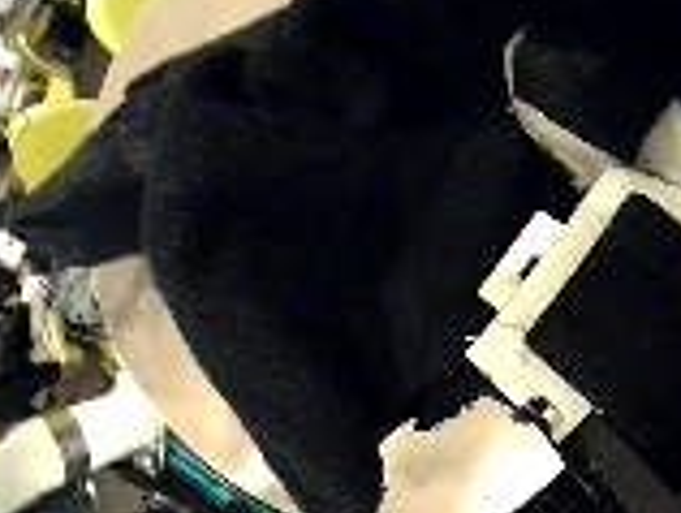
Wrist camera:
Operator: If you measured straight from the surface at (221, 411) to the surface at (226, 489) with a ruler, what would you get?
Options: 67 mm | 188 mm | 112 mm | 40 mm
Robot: 188 mm
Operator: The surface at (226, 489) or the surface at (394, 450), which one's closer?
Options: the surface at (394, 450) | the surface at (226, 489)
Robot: the surface at (394, 450)
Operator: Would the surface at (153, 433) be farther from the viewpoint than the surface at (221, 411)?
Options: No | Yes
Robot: Yes
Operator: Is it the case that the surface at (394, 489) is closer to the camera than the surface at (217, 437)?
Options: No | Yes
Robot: Yes
